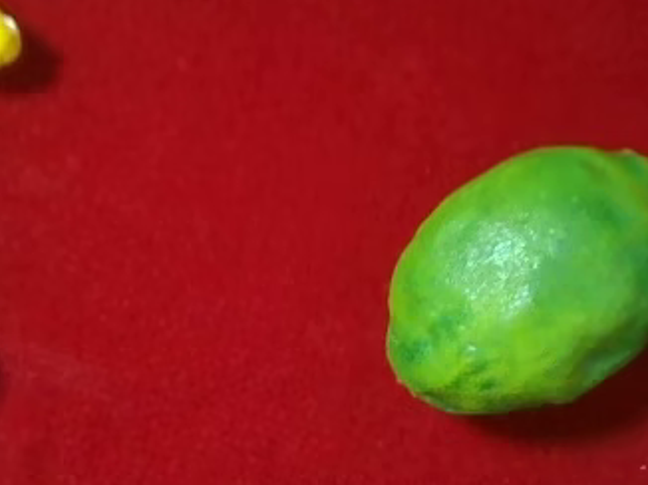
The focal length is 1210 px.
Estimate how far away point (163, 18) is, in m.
0.398
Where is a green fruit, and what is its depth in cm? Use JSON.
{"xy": [537, 279], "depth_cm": 30.5}
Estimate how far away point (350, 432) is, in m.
0.358
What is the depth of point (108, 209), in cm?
38.3
